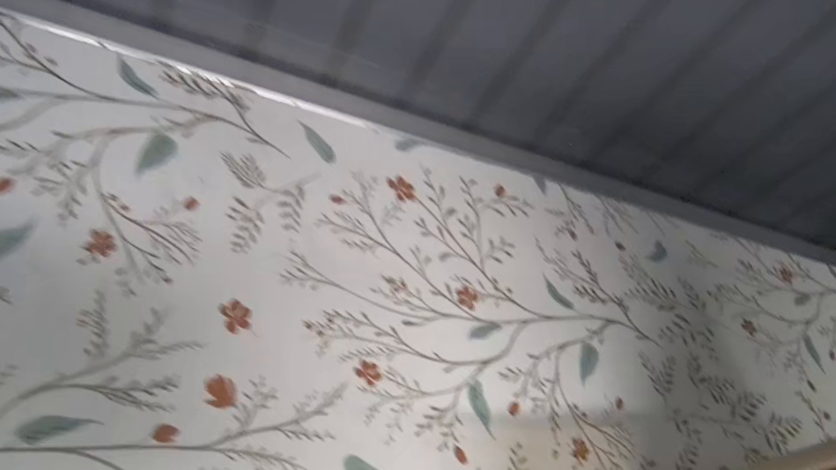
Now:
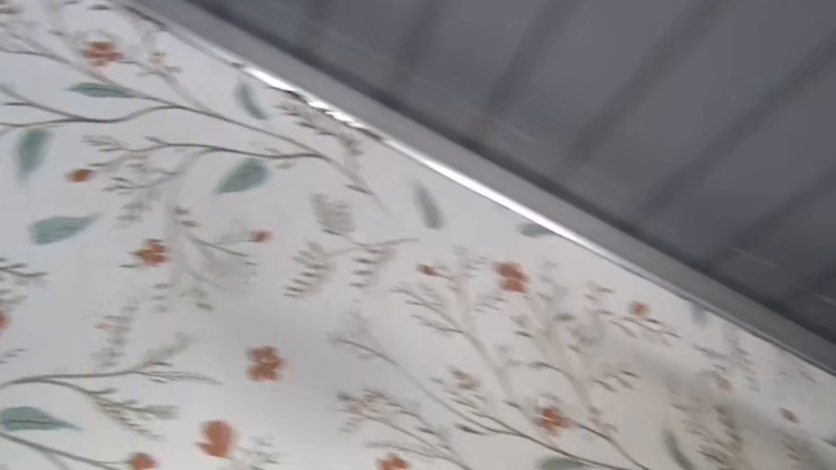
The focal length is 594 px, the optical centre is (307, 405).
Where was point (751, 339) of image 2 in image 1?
[579, 194]
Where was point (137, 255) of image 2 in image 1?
[88, 248]
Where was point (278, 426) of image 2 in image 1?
[266, 366]
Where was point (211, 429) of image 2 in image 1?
[212, 386]
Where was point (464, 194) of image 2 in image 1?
[339, 126]
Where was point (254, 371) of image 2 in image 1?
[229, 325]
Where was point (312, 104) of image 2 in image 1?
[183, 71]
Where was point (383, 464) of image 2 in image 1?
[358, 370]
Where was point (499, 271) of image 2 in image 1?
[391, 185]
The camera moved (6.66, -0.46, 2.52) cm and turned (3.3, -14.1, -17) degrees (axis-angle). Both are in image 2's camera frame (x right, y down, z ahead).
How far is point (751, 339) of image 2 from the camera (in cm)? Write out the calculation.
In image 1: (579, 194)
Lens distortion: small, but non-square pixels can throw off triangulation
Depth by eye ≈ 34.5 cm
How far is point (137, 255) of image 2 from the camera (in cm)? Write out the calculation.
In image 1: (88, 248)
Lens distortion: small, but non-square pixels can throw off triangulation
Depth by eye ≈ 26.9 cm
